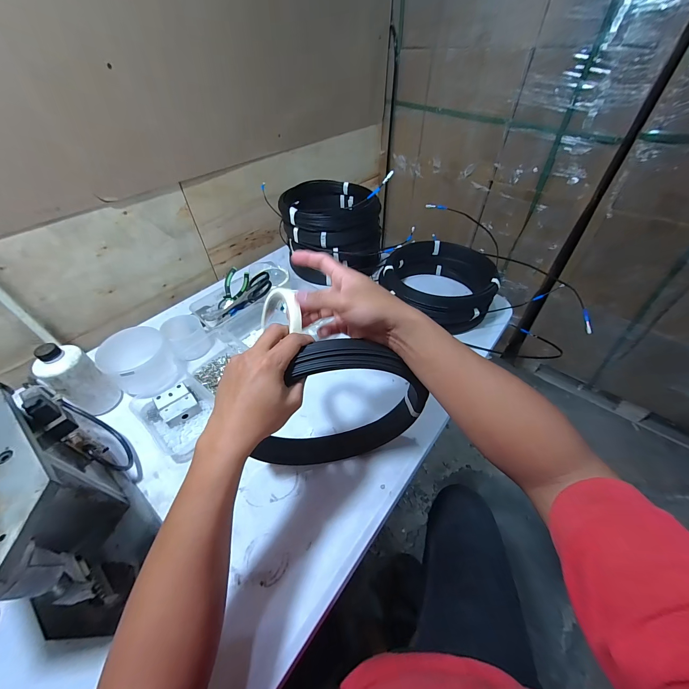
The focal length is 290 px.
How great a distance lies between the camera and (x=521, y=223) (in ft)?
3.72

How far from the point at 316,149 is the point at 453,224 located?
0.68m

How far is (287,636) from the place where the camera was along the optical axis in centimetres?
35.5

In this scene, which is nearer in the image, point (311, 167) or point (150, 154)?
point (150, 154)

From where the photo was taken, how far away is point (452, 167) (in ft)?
3.93

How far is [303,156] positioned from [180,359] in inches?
33.08

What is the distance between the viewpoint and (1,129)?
549 mm

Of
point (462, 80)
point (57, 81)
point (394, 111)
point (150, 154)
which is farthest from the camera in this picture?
point (394, 111)

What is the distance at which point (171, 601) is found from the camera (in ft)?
0.76

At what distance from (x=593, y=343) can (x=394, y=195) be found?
1121mm

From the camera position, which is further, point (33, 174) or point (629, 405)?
point (629, 405)

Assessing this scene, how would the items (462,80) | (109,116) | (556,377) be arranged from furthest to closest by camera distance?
(556,377)
(462,80)
(109,116)

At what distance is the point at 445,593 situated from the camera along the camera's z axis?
54.0 cm

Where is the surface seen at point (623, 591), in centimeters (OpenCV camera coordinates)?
(19.8, 17.6, 20.6)

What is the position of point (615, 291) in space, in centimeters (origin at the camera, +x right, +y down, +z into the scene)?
(98.2, -19.4, 105.0)

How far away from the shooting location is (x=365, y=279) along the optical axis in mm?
334

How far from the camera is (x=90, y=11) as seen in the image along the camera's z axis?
0.57m

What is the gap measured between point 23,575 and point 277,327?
1.043ft

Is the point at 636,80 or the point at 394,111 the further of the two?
the point at 394,111

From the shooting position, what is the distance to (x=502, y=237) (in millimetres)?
1202

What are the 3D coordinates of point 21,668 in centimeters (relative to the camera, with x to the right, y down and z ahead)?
(-38.4, 38.5, 34.4)

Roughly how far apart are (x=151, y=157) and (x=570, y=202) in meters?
1.30

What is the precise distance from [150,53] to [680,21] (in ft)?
4.10
